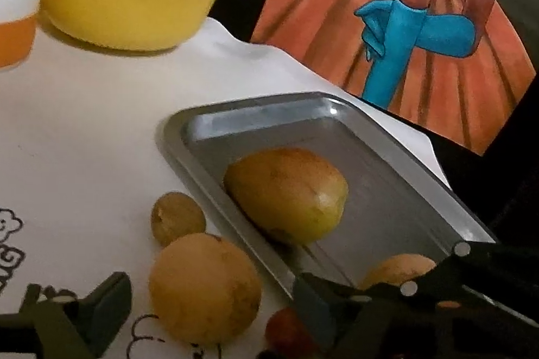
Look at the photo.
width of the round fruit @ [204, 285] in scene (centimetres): 4.3
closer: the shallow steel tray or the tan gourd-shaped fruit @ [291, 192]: tan gourd-shaped fruit
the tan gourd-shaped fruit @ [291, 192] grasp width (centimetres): 5.8
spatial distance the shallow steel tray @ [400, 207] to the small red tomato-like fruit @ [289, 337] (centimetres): 17.5
